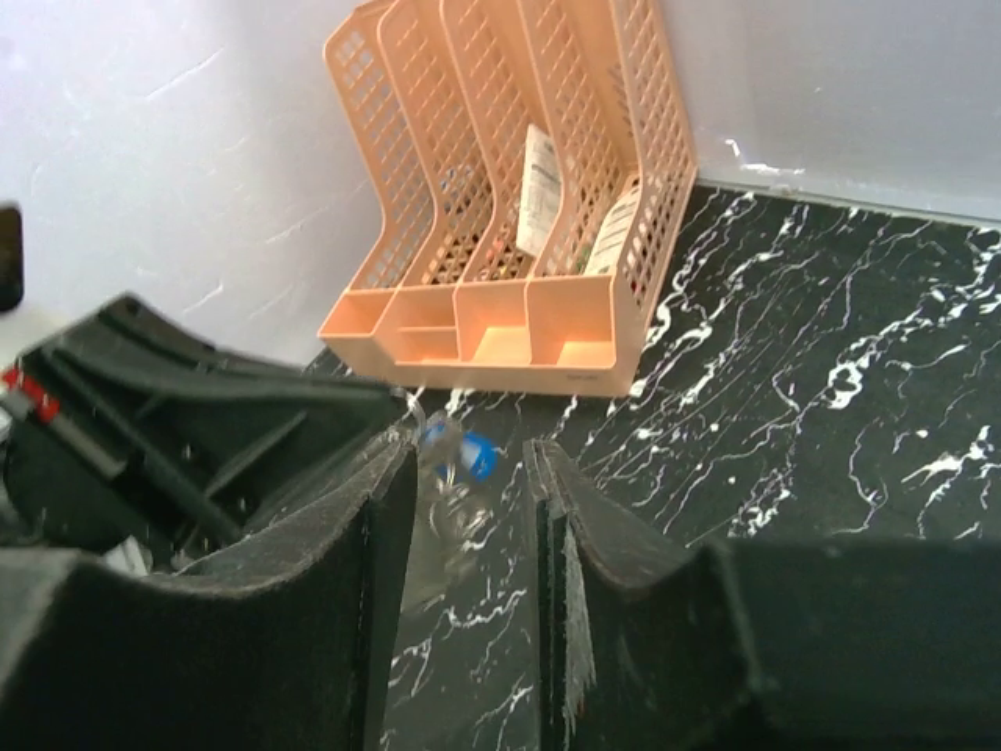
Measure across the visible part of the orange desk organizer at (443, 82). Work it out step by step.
Physical span: about 35.1 cm
Opposite edges: (377, 192), (687, 199)
Span in the image = sqrt((687 - 377)^2 + (199 - 192)^2) = 310 px
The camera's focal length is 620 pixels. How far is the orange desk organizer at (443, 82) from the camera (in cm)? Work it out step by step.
Distance from the camera = focal length * physical span / span in the image = 620 * 35.1 / 310 = 70.2 cm
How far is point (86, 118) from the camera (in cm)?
59.2
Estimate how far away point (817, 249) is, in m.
0.55
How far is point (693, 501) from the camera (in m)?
0.45
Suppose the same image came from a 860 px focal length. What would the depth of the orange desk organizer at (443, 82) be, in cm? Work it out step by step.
Distance from the camera = focal length * physical span / span in the image = 860 * 35.1 / 310 = 97.4 cm
